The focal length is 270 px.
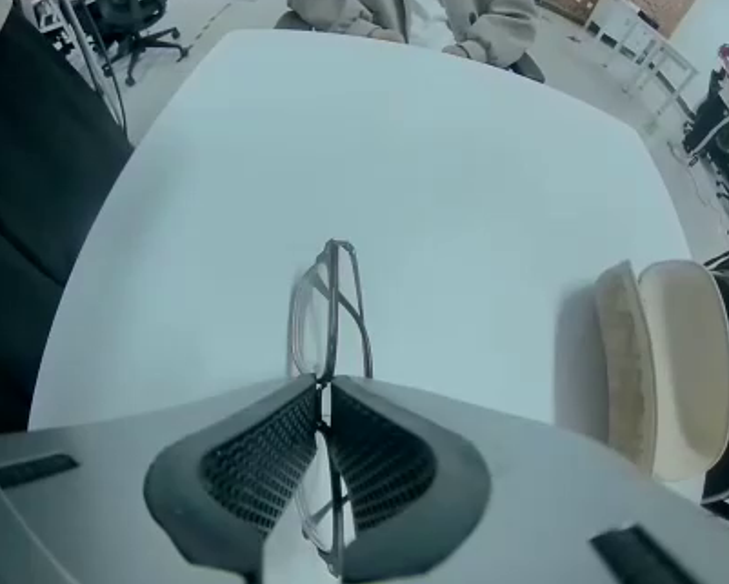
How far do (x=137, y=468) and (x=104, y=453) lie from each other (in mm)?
25

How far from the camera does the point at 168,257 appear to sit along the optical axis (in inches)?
5.65

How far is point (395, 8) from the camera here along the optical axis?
1.303ft

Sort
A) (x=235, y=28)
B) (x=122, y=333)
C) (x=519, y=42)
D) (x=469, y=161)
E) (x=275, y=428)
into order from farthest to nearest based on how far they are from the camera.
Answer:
1. (x=235, y=28)
2. (x=519, y=42)
3. (x=469, y=161)
4. (x=122, y=333)
5. (x=275, y=428)

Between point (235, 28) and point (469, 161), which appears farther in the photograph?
point (235, 28)

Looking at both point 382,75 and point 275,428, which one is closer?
point 275,428

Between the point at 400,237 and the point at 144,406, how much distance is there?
183 millimetres

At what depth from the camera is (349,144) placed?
0.613 ft

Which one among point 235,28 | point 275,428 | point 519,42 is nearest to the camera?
point 275,428

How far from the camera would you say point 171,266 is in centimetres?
14.3

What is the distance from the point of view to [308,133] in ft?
0.603

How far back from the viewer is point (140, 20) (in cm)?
73.1

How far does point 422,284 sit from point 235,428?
0.128 m

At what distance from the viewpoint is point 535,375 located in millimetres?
165

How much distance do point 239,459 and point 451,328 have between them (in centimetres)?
13.1

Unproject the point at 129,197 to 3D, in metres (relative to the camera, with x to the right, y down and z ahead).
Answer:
(-0.168, -0.062, 0.146)

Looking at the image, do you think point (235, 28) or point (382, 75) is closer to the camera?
point (382, 75)

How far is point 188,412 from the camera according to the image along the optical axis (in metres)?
0.132

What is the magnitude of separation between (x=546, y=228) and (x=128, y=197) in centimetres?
31.9

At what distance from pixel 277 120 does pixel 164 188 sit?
4.05 inches

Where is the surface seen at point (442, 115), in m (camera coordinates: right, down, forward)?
(0.075, -0.154, 0.213)

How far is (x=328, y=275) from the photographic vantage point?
158 millimetres

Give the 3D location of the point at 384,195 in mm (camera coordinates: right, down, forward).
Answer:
(15, -65, 180)
